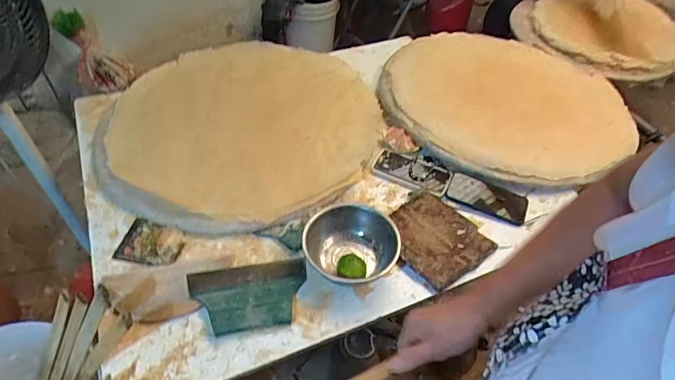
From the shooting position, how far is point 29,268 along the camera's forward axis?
1536 mm

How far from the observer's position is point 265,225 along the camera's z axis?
2.748ft

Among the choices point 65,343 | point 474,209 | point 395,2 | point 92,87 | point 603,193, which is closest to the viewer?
point 603,193

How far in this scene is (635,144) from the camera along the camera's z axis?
3.507 ft

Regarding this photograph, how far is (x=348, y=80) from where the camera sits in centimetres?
114.4

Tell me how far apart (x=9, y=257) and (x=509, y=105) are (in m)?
1.663

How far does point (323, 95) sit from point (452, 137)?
12.95 inches

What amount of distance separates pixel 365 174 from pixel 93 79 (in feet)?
5.383

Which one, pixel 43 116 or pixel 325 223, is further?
pixel 43 116

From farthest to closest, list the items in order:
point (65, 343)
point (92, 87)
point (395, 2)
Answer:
point (395, 2)
point (92, 87)
point (65, 343)

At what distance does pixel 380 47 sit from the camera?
4.222ft

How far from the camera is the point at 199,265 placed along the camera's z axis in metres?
0.781

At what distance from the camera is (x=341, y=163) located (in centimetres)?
99.9

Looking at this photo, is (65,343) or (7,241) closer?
(65,343)

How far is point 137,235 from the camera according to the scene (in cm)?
82.3

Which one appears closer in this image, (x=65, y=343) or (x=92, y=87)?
(x=65, y=343)

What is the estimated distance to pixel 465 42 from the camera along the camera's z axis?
1.229 metres

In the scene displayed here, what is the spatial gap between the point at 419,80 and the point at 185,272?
718 mm

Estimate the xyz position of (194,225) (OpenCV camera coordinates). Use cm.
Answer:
(-27.0, 6.7, 83.5)

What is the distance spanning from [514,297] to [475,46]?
92.4cm

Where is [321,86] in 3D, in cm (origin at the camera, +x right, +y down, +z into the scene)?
(-4.1, -25.9, 110.6)

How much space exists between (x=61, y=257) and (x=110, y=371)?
1047 mm

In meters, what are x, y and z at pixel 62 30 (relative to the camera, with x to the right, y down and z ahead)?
(-1.157, -0.672, 1.860)
